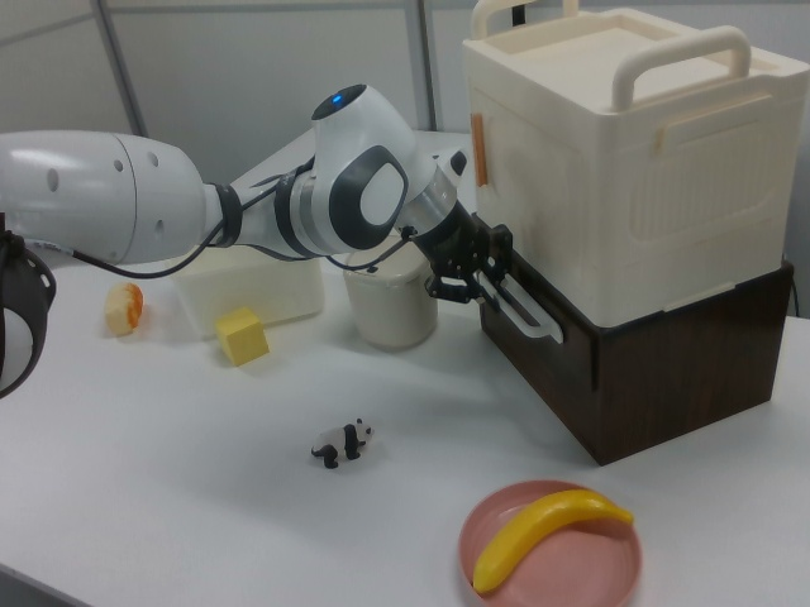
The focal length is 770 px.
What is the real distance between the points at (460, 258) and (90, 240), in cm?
47.8
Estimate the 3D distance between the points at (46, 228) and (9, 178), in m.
0.04
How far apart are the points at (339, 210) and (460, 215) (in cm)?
18.8
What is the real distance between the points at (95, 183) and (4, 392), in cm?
16.4
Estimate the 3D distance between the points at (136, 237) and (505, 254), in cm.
49.2
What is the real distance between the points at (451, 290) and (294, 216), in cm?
25.9
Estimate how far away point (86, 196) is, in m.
0.57
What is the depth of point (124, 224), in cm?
59.6
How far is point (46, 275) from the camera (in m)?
0.55
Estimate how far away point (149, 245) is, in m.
0.62
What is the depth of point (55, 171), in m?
0.56
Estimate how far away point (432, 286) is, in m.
0.97
